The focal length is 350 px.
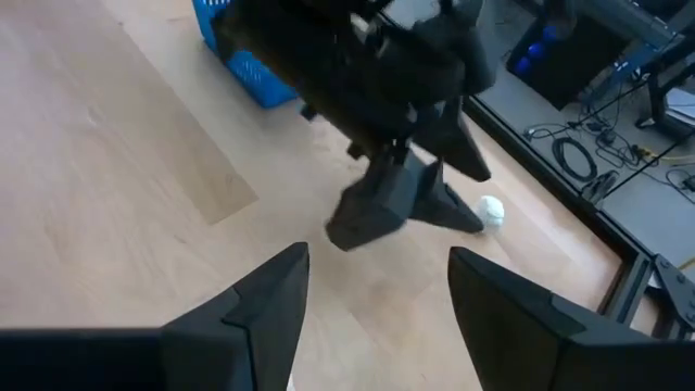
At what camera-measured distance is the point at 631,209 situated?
6.157ft

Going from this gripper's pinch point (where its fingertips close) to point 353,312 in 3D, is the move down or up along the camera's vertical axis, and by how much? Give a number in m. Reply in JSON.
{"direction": "down", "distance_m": 0.072}

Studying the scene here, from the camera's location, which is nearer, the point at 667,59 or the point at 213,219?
the point at 213,219

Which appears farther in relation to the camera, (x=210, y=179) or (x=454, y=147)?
(x=210, y=179)

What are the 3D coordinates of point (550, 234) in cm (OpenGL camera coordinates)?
(22.2, -4.1, -38.7)

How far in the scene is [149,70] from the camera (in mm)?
349

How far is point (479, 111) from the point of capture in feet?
1.479

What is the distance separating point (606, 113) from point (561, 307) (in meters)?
2.853

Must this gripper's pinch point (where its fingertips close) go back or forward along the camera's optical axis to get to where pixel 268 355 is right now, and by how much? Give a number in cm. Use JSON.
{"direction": "back", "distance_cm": 4.1}

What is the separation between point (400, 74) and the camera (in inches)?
7.76

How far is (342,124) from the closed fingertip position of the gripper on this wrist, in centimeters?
12.8

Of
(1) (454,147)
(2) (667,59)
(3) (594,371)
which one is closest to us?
(3) (594,371)

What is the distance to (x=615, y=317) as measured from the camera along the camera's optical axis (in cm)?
33.3

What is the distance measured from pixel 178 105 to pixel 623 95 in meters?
2.979

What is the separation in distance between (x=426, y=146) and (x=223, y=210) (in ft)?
0.571

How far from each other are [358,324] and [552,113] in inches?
91.49

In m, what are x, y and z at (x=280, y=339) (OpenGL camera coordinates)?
(-0.015, -0.031, -0.076)

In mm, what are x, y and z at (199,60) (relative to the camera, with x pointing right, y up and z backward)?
(-161, 147, -375)

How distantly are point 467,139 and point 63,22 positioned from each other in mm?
407

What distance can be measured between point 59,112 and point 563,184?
519 millimetres

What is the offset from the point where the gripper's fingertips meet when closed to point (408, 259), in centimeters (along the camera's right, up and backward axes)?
(4.3, -3.7, -21.0)

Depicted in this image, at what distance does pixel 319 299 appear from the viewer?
0.276 meters

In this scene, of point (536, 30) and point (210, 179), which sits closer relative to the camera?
point (210, 179)

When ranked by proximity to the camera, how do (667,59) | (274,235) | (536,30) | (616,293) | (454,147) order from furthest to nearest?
(667,59) > (536,30) > (616,293) > (274,235) > (454,147)

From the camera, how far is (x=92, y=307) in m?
0.230

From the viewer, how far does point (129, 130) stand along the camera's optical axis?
307mm

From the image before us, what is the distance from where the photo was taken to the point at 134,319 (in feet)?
0.764
